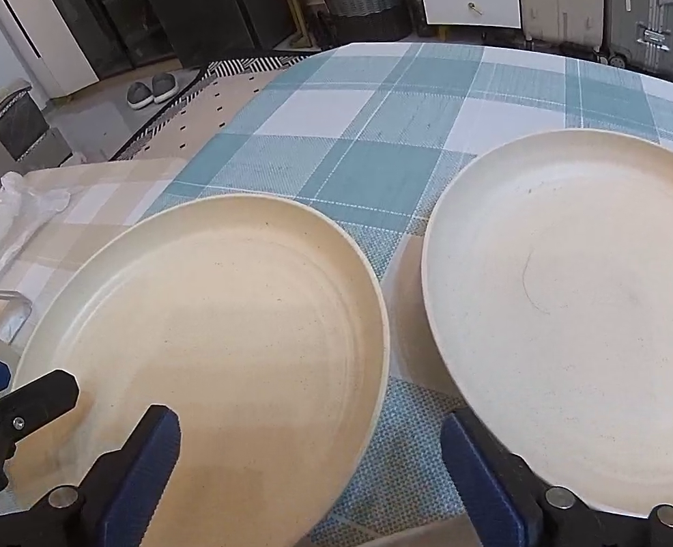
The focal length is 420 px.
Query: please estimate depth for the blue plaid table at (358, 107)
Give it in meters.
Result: 0.328 meters
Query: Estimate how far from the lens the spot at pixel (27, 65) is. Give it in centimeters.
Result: 245.0 centimeters
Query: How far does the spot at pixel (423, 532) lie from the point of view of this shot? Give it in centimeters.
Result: 11.7 centimeters
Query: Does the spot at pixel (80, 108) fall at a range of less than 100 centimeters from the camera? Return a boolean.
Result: false
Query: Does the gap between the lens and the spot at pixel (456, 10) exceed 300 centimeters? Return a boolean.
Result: false
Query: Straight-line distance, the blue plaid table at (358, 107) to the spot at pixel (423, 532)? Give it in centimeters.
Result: 30.6 centimeters
